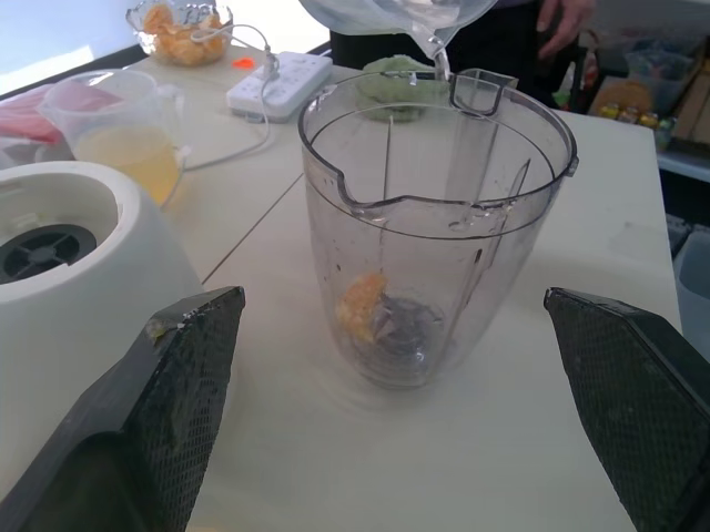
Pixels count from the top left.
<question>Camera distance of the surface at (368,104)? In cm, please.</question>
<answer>Looks like 24.8 cm.</answer>
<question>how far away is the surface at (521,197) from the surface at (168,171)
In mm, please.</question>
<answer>Estimated: 383 mm.</answer>
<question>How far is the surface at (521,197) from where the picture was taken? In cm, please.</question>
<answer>Depth: 16.1 cm.</answer>
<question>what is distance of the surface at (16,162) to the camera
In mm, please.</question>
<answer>432 mm, roughly.</answer>
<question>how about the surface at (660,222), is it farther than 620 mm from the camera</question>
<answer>No.</answer>
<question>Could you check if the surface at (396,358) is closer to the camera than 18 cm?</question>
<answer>No.</answer>
